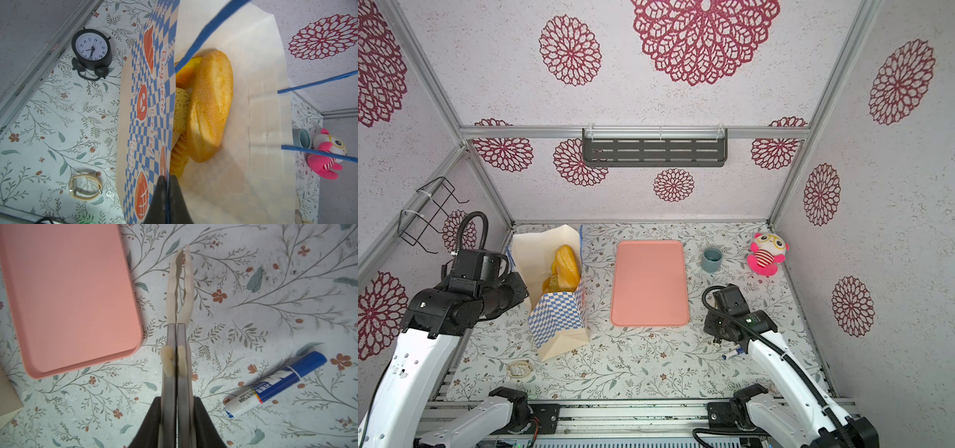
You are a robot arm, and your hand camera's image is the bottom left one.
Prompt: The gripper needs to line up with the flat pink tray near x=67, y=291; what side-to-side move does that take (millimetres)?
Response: Probably 201mm to the left.

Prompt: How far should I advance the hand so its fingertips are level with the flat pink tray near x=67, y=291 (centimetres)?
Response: 18.0cm in the pointing direction.

